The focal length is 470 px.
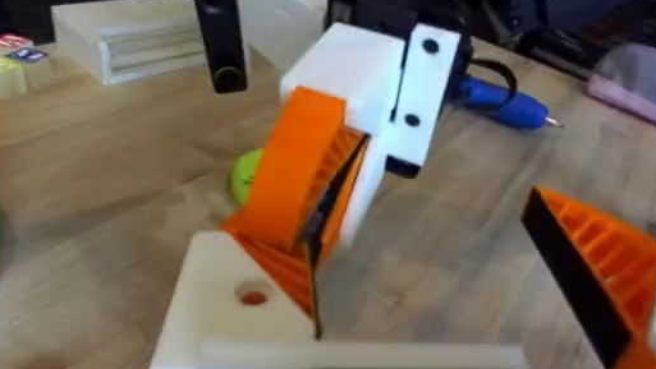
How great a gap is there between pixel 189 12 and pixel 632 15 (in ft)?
5.673

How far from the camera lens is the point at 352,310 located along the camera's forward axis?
35.7 centimetres

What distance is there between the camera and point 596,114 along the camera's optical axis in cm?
78.3

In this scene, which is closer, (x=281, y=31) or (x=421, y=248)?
(x=281, y=31)

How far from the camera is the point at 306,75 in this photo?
16.7 centimetres

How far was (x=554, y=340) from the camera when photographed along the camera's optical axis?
37.9 centimetres

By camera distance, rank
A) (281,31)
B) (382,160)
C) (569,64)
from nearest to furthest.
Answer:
(382,160)
(281,31)
(569,64)

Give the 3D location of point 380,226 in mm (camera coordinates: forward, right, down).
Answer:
(443, 49, 40)

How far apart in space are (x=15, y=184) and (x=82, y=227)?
80mm

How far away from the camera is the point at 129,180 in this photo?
0.418 m

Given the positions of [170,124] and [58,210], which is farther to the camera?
[170,124]

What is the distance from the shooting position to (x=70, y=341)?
29.1 cm

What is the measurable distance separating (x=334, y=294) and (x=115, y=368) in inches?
6.36

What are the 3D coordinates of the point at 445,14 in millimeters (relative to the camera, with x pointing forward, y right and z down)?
(200, 50, -73)

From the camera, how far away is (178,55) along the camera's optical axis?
2.006 ft

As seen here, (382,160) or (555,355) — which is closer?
(382,160)

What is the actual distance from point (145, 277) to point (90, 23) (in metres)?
0.362

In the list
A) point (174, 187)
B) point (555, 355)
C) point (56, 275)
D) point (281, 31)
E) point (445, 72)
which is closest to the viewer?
point (445, 72)

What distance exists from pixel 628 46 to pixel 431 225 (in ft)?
1.971

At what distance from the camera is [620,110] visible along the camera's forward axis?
2.699 feet

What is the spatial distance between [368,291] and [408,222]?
0.104 m

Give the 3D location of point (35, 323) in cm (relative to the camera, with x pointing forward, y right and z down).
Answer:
(29.5, -18.9, 9.0)

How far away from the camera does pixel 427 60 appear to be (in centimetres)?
20.8
